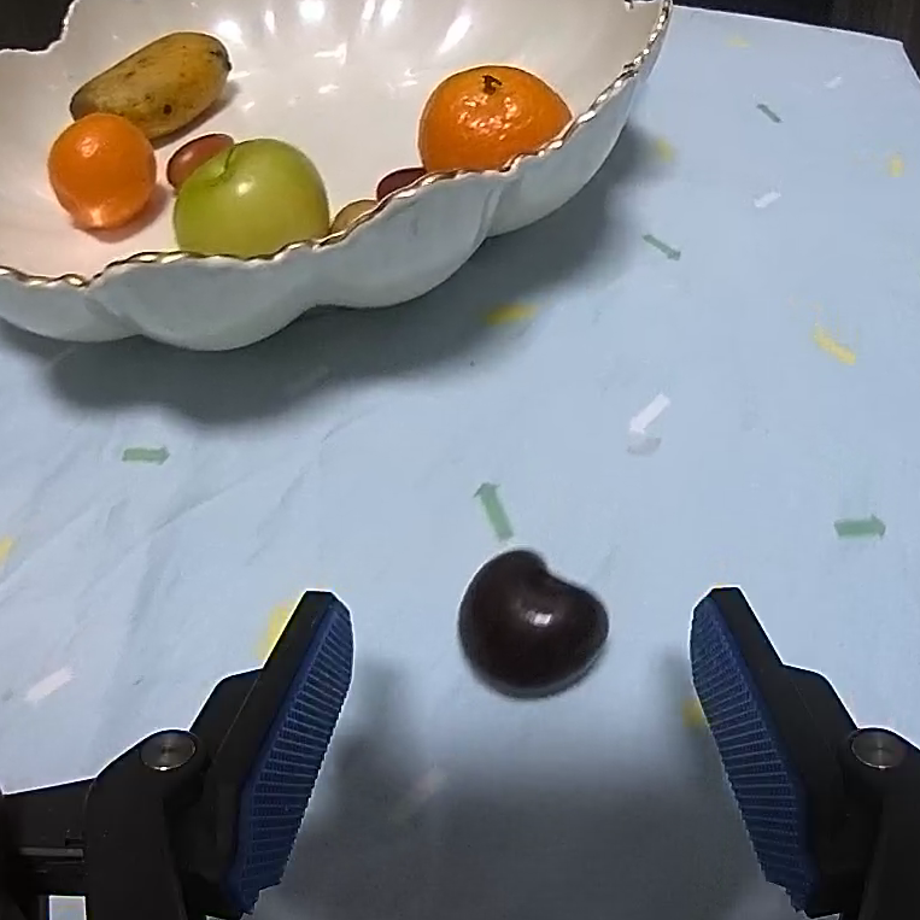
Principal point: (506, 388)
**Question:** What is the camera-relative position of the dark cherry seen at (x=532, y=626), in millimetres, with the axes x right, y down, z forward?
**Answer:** 3, 42, 138

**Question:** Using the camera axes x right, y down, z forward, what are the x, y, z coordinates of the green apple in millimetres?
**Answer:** -72, -58, 192

